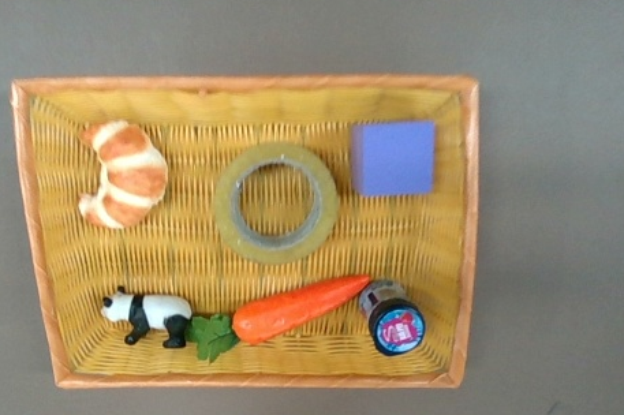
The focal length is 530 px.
[request] Is the basket more than 17 cm wide, edge to edge?
[reply] yes
[request] How much jaw opening does the tape require?
[reply] 11.0 cm
[request] Work out how far the basket is from the camera's viewpoint.
[reply] 52.8 cm
[request] What distance separates the tape from the camera?
[reply] 48.5 cm
[request] Longest visible extent of the basket?
[reply] 39.6 cm
[request] how far is the tape located at (296, 243) from the basket located at (413, 239) in real life
[reply] 12.6 cm
